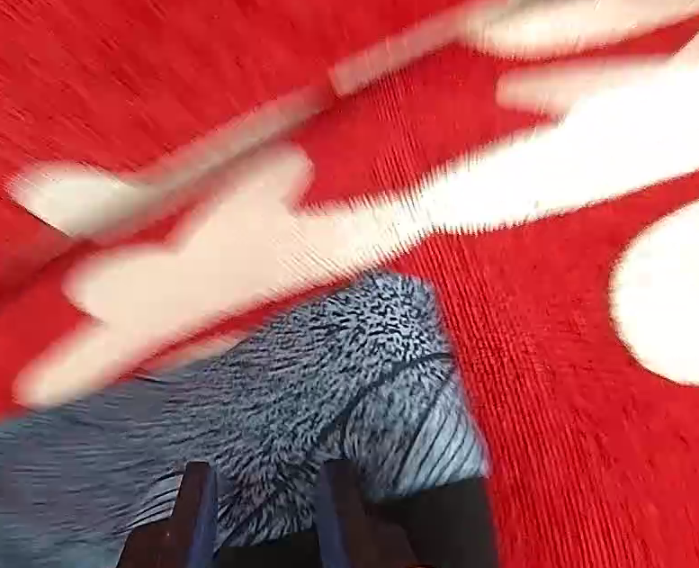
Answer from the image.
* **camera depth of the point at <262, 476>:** 6 in
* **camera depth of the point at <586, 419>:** 6 in
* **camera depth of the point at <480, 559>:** 5 in
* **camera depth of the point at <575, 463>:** 6 in
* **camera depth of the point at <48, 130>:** 7 in
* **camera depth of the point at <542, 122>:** 7 in
